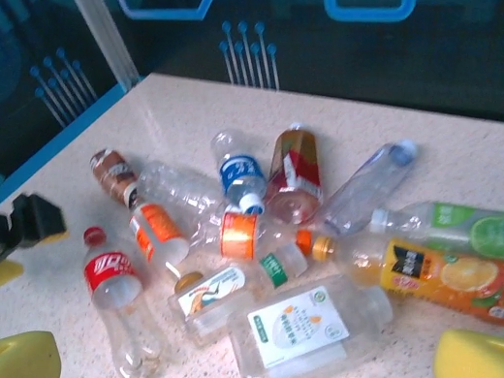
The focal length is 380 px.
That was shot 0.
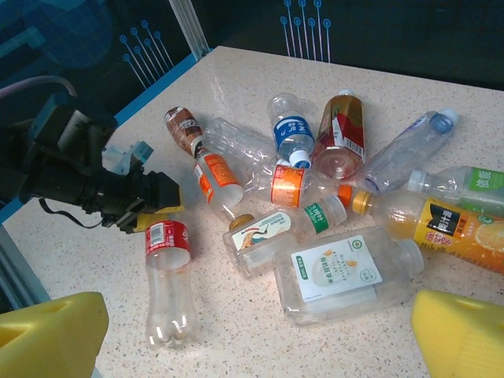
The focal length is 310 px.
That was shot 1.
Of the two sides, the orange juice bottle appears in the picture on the right.
